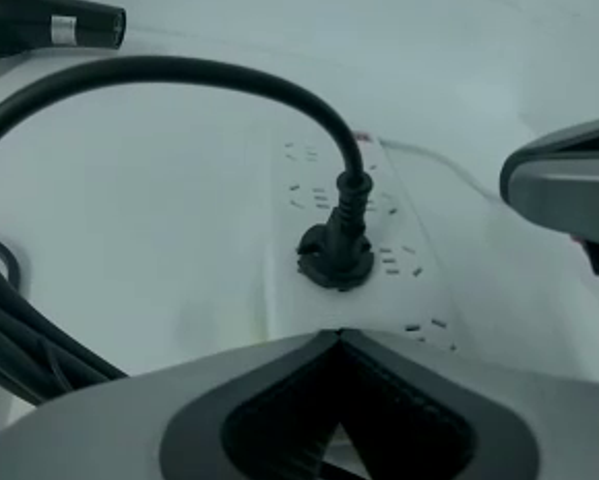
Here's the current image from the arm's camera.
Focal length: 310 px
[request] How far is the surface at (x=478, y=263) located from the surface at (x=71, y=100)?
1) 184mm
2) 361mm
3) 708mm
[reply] 2) 361mm
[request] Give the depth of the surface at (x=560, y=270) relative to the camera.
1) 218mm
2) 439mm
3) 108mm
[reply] 1) 218mm
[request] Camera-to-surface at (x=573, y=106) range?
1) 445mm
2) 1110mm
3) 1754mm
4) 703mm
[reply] 1) 445mm
